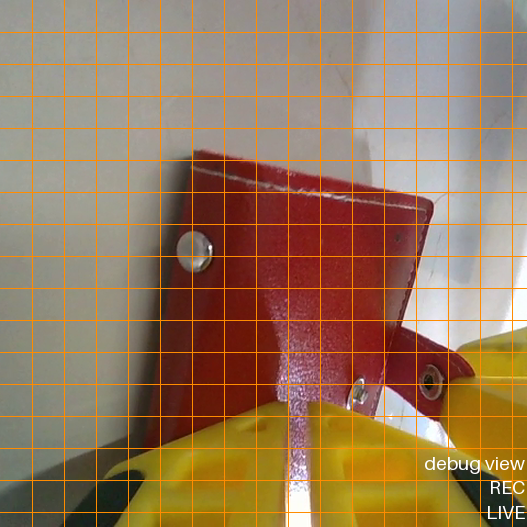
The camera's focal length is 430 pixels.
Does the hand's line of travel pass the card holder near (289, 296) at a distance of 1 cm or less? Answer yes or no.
No

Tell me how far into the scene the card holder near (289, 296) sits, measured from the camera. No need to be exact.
8 cm

